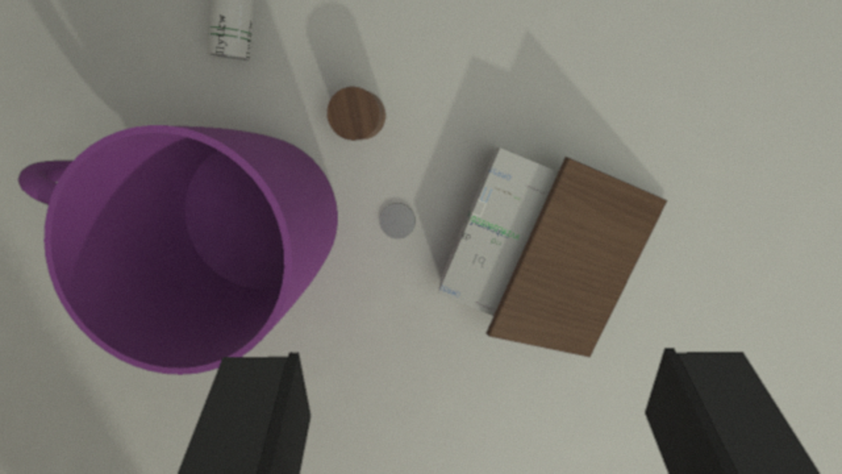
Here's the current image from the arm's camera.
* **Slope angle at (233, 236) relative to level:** 0 degrees
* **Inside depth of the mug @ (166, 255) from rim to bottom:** 0.102 m
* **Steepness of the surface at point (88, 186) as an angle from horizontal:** 90 degrees
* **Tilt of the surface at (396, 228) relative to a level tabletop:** 0 degrees
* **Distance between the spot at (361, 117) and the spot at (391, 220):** 0.061 m
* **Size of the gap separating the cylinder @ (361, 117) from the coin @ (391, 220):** 0.037 m
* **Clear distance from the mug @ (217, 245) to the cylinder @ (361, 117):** 0.021 m
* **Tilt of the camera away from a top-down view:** 11 degrees
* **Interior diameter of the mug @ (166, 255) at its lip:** 0.092 m
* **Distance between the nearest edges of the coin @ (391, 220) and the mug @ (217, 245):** 0.023 m
